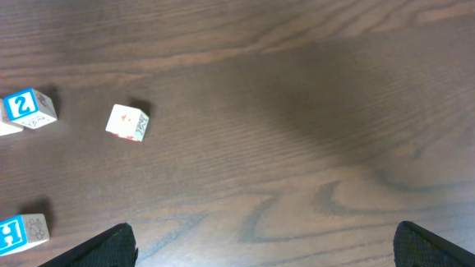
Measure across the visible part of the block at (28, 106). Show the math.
Real span ≈ 4.2 cm
Edge pixels: (23, 90), (36, 127)
Span in pixels = √((36 − 23)² + (127 − 90)²) = 39 px
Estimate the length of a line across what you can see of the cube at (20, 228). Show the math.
Real span ≈ 3.3 cm
Edge pixels: (17, 215), (25, 248)
Span in pixels = √((25 − 17)² + (248 − 215)²) = 34 px
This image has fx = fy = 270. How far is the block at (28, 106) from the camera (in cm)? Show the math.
Distance = focal length × real span ÷ span in pixels = 270 × 4.2 ÷ 39 = 29.1 cm
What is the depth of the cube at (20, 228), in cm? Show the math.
Distance = focal length × real span ÷ span in pixels = 270 × 3.3 ÷ 34 = 26.2 cm
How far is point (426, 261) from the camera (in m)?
0.075
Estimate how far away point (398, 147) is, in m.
0.331
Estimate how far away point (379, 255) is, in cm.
30.3
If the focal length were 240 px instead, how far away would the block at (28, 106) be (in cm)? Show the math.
Distance = focal length × real span ÷ span in pixels = 240 × 4.2 ÷ 39 = 25.8 cm
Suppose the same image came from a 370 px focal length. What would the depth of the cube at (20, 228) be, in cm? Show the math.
Distance = focal length × real span ÷ span in pixels = 370 × 3.3 ÷ 34 = 35.9 cm
